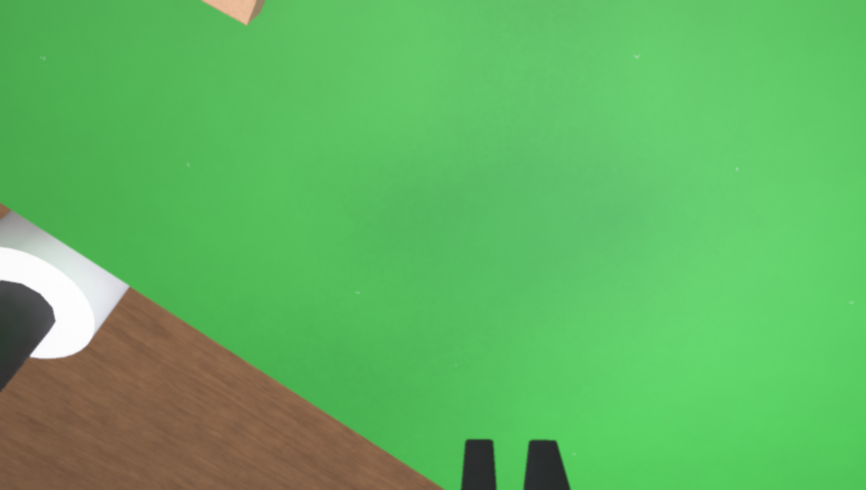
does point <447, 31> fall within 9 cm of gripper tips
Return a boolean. False
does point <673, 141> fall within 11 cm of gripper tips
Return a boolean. False
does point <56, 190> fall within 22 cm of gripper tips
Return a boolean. False
